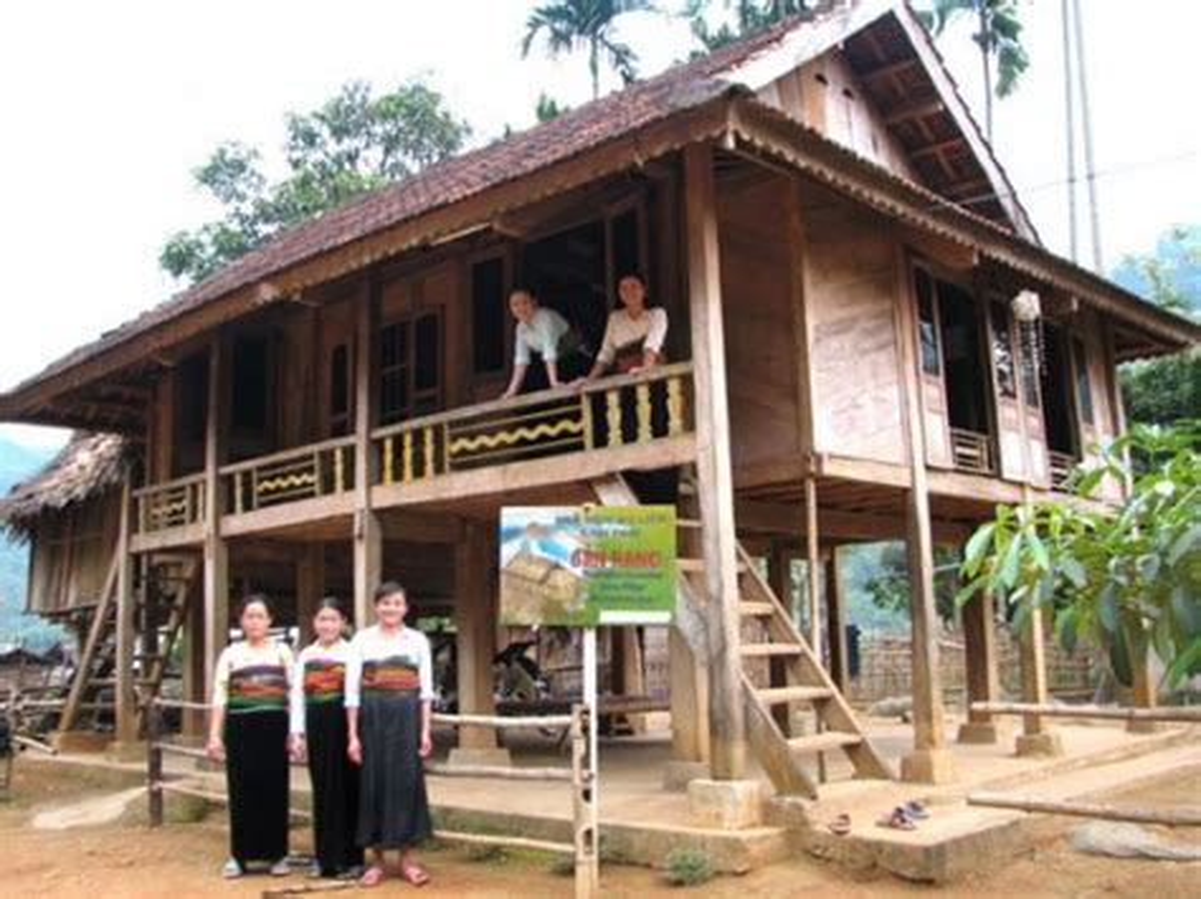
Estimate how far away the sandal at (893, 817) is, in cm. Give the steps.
Edges: (876, 822), (916, 826)
Real size ≈ 23.4 cm
Apparent size = √((916 - 876)² + (826 - 822)²) = 40 px
Focal length ≈ 1200 px
Distance = focal length × real size / apparent size = 1200 × 23.4 / 40 = 702.0 cm
